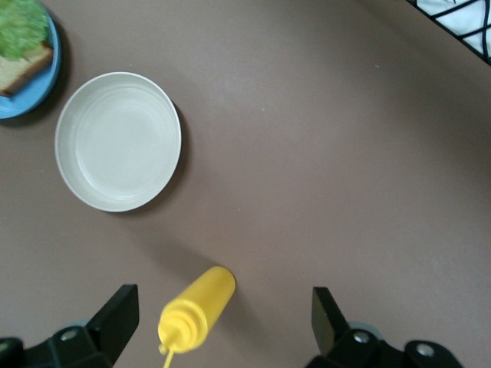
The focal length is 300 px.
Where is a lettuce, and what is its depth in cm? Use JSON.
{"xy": [23, 17], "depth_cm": 42.5}
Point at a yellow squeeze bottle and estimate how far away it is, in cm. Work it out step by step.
Location: (189, 316)
Edges: (178, 297), (207, 332)
Apparent size = sqrt((207 - 178)^2 + (332 - 297)^2) = 45 px
Physical size: about 4.3 cm
Depth = focal length * physical size / apparent size = 300 * 4.3 / 45 = 28.7 cm
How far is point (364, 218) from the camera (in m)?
0.380
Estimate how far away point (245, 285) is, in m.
0.407
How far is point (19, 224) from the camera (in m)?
0.476
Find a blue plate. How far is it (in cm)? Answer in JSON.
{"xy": [16, 105], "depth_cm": 46.9}
